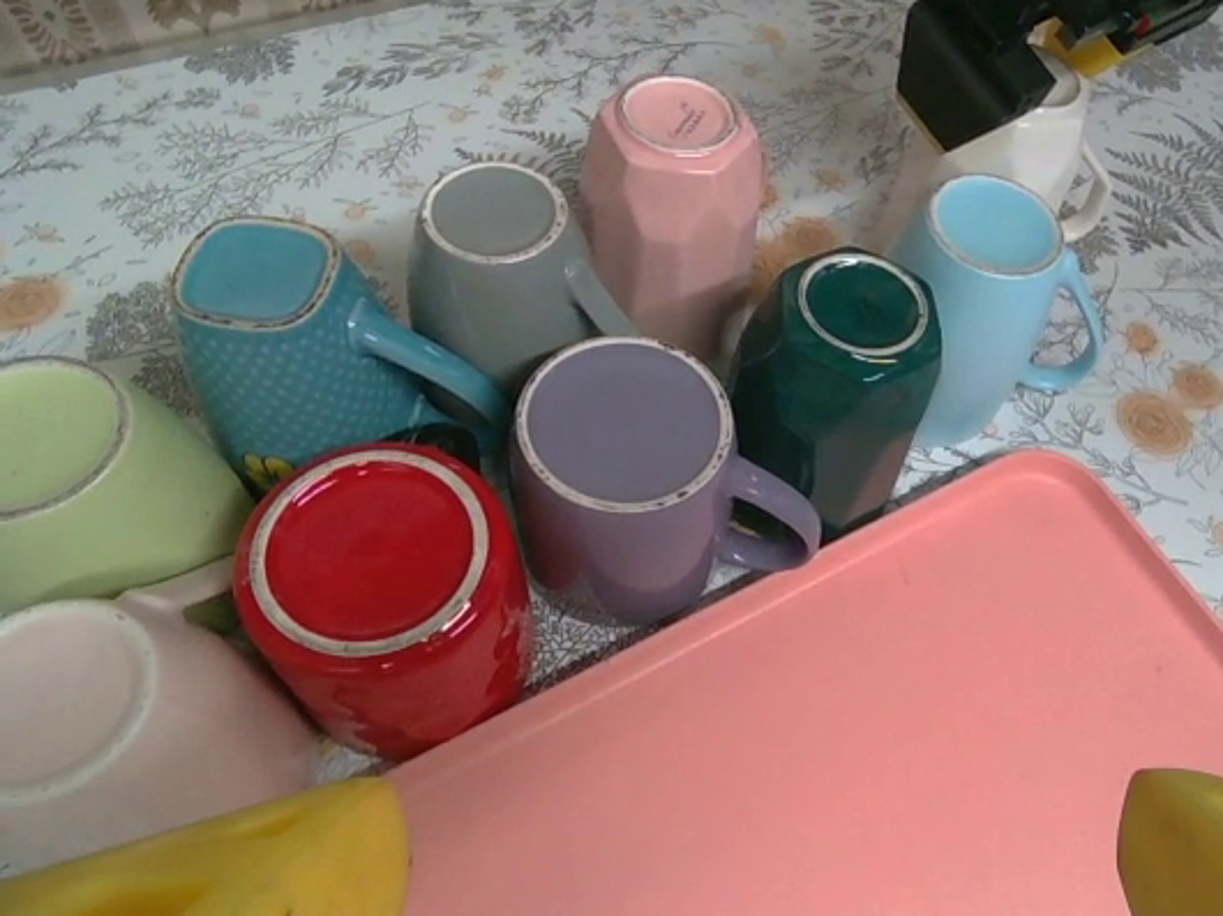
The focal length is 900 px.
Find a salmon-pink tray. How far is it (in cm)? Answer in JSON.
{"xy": [818, 813], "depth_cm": 33.2}
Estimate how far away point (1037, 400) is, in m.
0.450
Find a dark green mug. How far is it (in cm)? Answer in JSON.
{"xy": [834, 374], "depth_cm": 30.5}
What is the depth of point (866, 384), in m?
0.306
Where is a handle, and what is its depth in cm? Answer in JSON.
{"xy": [1048, 379], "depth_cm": 43.6}
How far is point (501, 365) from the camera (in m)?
0.345
